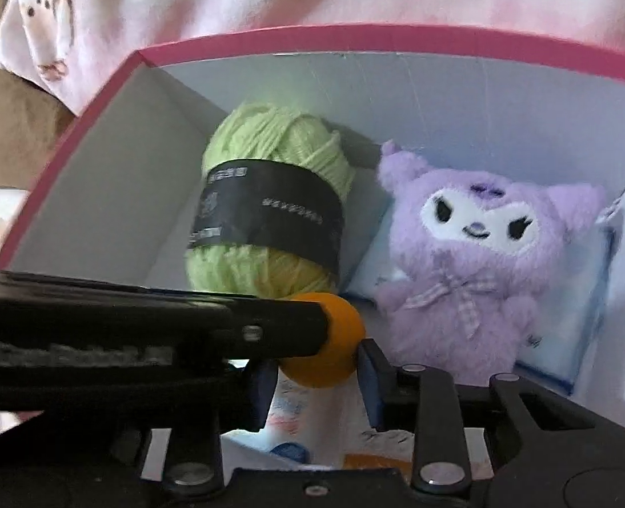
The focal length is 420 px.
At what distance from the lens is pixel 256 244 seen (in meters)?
0.171

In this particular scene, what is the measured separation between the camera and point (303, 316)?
0.114 metres

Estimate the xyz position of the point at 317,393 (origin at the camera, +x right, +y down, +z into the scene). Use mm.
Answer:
(2, 60, 177)

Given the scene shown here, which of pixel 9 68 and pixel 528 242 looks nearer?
pixel 528 242

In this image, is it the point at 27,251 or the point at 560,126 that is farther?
the point at 27,251

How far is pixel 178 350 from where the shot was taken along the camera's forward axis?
0.253 feet

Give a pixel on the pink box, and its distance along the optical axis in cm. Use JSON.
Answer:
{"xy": [435, 34], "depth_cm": 14.6}

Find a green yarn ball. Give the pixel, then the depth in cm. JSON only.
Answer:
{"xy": [272, 208], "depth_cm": 17.8}

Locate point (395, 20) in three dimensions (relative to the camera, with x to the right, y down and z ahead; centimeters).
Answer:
(4.0, -11.2, 18.0)

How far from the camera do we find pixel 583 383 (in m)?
0.154

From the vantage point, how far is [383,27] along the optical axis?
0.506 feet

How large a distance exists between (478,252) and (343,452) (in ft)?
0.309

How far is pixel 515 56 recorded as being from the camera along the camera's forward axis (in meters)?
0.137

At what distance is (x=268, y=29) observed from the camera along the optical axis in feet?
0.590

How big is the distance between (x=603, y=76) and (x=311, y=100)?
14.2 cm

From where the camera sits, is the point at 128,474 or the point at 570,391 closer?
the point at 128,474

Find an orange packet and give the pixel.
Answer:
[375, 462]

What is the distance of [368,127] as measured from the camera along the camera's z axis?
0.697 feet

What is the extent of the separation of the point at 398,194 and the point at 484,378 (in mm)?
90

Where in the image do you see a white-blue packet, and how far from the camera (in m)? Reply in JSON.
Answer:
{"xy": [584, 316], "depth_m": 0.162}

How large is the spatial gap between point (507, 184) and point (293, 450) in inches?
5.75

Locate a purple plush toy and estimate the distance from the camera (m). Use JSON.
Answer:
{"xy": [481, 248], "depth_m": 0.152}

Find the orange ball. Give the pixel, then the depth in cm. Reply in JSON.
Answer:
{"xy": [330, 368], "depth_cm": 13.1}
